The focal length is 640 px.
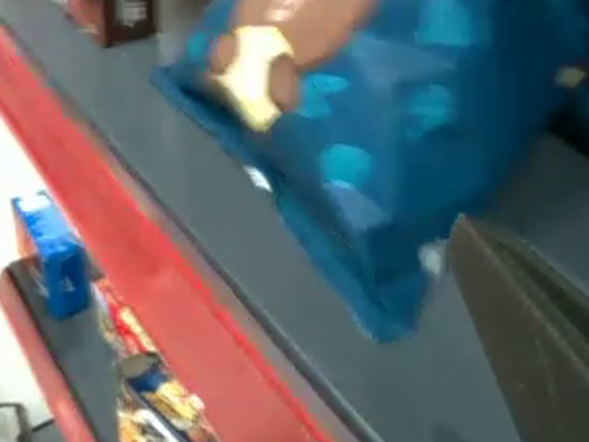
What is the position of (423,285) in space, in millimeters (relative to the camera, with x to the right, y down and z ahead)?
(51, 27, 275)

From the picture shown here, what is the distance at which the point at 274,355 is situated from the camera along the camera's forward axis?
249 millimetres

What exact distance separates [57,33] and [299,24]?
0.212 m

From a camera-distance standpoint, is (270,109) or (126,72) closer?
(270,109)

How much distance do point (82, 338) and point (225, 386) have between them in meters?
0.490

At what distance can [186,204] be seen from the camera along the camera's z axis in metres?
0.297

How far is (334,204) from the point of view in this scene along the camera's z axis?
0.897ft

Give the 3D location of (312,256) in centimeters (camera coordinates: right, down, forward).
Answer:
(0.7, 1.5, 28.1)

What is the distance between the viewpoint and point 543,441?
10.2 centimetres

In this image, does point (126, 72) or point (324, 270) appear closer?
point (324, 270)

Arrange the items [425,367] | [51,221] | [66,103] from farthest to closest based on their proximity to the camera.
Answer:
[51,221] → [66,103] → [425,367]

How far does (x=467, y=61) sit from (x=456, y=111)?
0.019 m

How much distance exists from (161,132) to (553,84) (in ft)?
0.593

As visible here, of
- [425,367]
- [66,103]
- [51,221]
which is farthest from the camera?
[51,221]

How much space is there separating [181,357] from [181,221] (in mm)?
62

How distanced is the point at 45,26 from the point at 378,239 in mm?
288

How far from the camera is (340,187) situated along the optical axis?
0.878 ft

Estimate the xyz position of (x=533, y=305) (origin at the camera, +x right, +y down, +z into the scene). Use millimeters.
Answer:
(36, 13, 105)

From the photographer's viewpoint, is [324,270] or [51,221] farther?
[51,221]

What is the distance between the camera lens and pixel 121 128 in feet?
1.099

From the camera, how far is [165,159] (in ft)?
1.048

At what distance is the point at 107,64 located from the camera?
38.4 centimetres

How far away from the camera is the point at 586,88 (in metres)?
0.344
